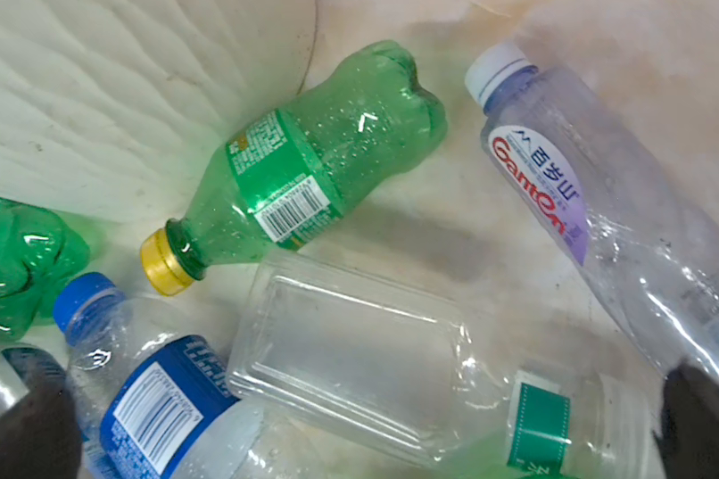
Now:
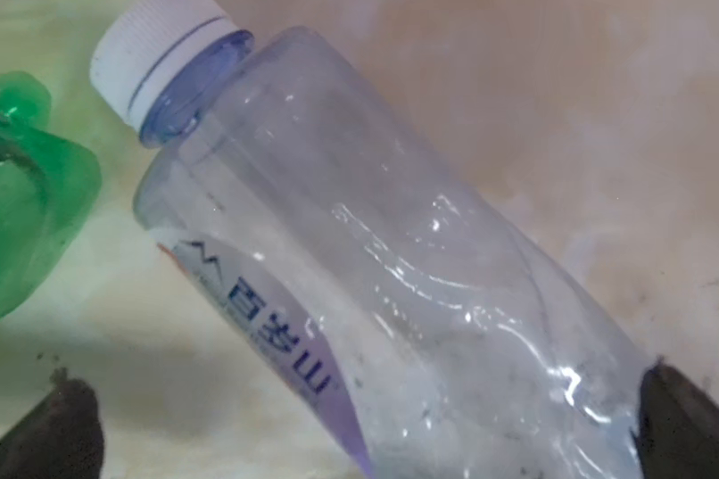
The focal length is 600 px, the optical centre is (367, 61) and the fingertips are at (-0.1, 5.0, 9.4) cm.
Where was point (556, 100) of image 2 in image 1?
[692, 147]
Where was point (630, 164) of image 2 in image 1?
out of view
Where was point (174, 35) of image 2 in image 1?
[506, 62]
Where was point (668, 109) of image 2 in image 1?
out of view
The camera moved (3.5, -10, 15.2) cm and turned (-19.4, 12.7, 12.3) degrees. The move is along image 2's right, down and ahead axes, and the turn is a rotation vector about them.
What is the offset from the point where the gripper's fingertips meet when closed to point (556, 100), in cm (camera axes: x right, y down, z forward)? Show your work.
Match in image 1: (692, 147)
Lens distortion: small
Without the rotation = (692, 147) rotated by (19.4, -12.7, -12.3) degrees = (531, -110)
Disparity in y = -110 - 100 = -210 px
Pixels from centre = -110 - 61 = -171 px
Depth = (focal length * move down - pixels from centre * move ahead) / disparity = (600 * (-10) - (-171) * 15.2) / (-210) = (-6000 - (-2599.2)) / (-210) = -3400.8 / (-210) = 16.2 cm
Right of the camera = (x - centre x) * depth / focal length = (556 - 367) * 16.2 / 600 = 5.1 cm
Down from the camera = (y - centre y) * depth / focal length = (100 - 61) * 16.2 / 600 = 1.1 cm
Offset = (right, down, depth) - fingertips = (5.1, 1.1, 16.2) - (-0.1, 5.0, 9.4) = (5.2, -3.9, 6.8) cm
Between the fingers? no
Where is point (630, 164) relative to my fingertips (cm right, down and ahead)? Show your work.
Match in image 1: out of view, so can't triangulate
Estimated depth: about 15.5 cm
Right of the camera: about 6.8 cm
Down from the camera: about 2.5 cm
Offset = (right, down, depth) - fingertips = (6.8, 2.5, 15.5) - (-0.1, 5.0, 9.4) = (6.9, -2.5, 6.1) cm
Between the fingers? no
